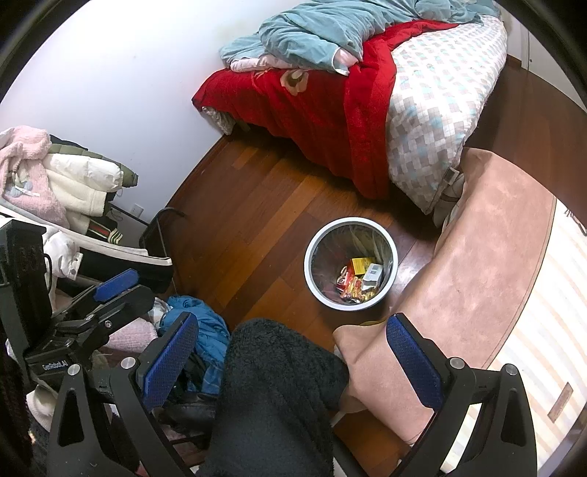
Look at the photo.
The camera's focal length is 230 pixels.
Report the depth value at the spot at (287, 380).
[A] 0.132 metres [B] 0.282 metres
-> B
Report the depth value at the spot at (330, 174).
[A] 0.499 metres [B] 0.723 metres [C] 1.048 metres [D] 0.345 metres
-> C
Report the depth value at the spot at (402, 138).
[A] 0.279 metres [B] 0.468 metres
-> B
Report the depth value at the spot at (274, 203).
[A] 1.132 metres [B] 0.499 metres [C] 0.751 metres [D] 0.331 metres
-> A
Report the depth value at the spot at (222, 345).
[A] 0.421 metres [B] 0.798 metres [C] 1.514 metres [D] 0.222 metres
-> B
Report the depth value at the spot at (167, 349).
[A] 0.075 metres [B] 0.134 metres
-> A
